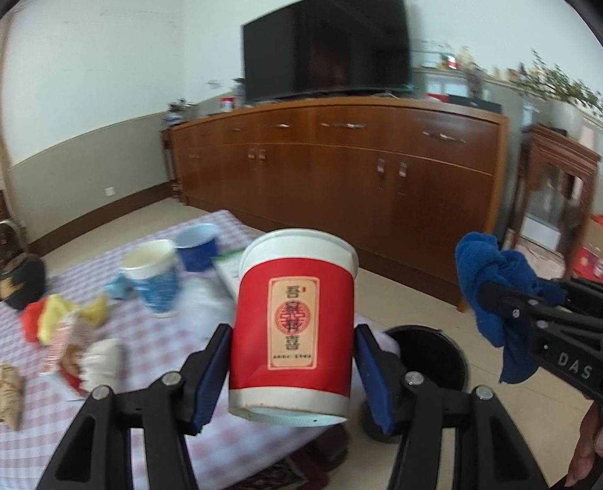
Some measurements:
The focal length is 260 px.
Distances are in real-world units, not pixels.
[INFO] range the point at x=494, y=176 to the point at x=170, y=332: 94.5 centimetres
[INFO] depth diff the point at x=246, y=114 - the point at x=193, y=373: 119.1 centimetres
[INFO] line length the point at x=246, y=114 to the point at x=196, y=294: 129.7 centimetres
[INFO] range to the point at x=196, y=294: 25.1 centimetres
